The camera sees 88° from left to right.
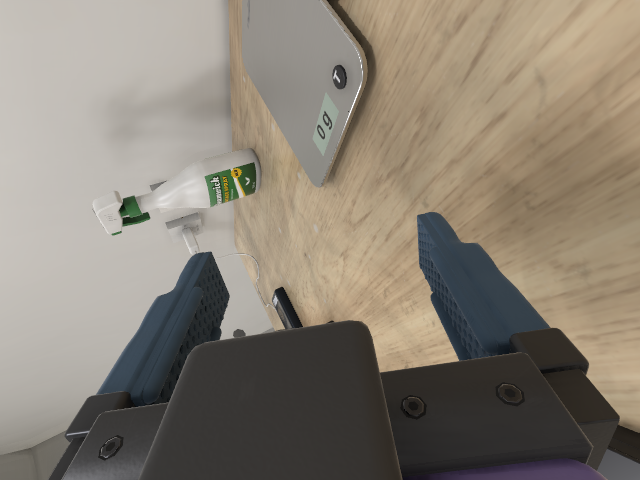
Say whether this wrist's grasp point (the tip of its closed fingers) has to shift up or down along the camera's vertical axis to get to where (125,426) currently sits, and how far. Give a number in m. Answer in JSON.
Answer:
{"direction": "down", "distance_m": 0.031}

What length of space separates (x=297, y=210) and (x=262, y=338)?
460 mm

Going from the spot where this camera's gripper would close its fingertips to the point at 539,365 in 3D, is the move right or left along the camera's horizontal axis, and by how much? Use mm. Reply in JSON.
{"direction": "right", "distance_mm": 50}

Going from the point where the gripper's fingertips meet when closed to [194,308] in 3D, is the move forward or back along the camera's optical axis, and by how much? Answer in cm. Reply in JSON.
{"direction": "back", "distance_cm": 3.5}

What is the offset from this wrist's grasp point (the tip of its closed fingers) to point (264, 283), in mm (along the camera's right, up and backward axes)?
(-158, -116, -792)

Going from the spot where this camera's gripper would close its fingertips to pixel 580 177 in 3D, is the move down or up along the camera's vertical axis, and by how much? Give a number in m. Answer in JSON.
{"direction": "up", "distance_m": 0.039}

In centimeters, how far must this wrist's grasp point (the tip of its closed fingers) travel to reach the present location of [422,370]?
9.4

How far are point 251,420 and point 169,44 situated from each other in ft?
1.850

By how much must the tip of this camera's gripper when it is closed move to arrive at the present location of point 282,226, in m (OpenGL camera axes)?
(-0.067, 0.033, -0.448)

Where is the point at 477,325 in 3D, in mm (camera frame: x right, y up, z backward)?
(43, -23, -90)

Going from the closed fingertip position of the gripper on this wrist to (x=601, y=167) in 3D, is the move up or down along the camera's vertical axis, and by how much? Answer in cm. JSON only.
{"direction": "up", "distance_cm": 4.2}

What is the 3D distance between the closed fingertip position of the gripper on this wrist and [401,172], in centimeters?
14.7

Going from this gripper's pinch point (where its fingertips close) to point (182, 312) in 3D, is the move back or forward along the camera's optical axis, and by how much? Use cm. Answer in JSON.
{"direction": "back", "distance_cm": 4.0}

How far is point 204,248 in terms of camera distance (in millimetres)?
1100

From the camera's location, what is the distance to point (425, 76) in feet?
0.713

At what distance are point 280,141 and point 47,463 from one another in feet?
12.370

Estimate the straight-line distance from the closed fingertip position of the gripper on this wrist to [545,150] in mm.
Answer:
129

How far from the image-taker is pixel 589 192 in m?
0.159

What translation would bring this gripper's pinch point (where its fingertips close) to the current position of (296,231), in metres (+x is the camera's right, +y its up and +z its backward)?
(-0.038, 0.023, -0.391)

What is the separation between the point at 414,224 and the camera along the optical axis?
0.280 m
